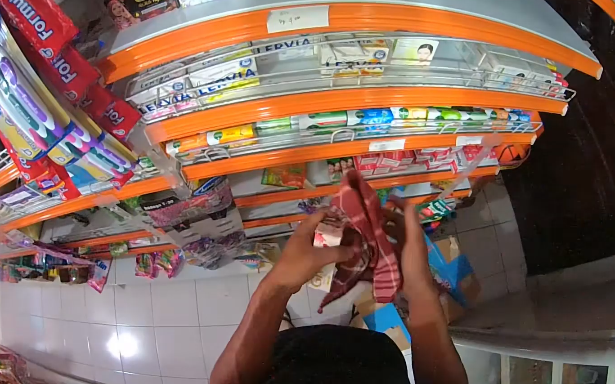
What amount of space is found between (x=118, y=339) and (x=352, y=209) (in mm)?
1751

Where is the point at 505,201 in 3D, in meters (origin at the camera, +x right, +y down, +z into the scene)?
(1.243, 0.036, 1.418)

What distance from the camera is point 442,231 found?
1.38 metres

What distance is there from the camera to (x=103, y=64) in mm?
242

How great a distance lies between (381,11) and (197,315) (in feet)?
4.92

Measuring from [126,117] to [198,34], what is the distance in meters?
0.16

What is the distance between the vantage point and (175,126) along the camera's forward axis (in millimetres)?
393

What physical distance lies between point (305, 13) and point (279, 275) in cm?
32.6

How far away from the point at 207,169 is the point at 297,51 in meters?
0.29

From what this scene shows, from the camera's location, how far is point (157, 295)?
1.30 meters

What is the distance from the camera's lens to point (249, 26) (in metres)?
0.26

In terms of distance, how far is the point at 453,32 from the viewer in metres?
0.26

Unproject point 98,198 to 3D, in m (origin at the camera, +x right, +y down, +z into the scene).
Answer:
(-0.478, 0.004, 0.502)

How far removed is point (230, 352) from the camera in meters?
0.35

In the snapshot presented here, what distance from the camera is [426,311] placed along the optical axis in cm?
34.3

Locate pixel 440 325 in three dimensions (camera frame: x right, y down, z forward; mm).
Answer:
(199, 195, 342)

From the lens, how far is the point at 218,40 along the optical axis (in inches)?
10.76
